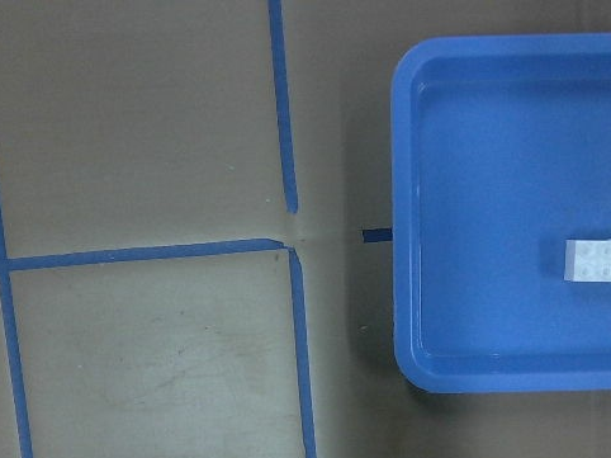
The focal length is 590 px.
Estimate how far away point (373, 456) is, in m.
0.495
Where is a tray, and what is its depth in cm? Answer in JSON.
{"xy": [535, 142], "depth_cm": 46.4}
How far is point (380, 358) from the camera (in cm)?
48.6
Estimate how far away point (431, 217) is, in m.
0.471
